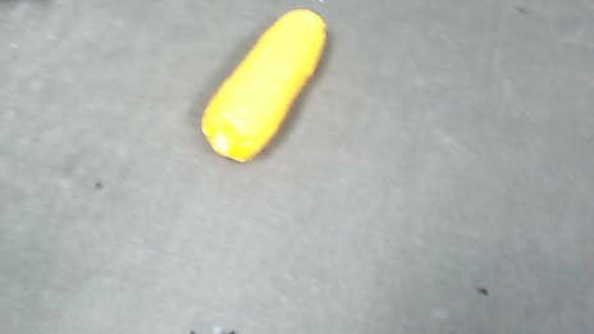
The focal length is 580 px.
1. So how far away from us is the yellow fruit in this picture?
~355 millimeters.
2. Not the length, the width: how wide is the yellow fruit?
~41 millimeters.
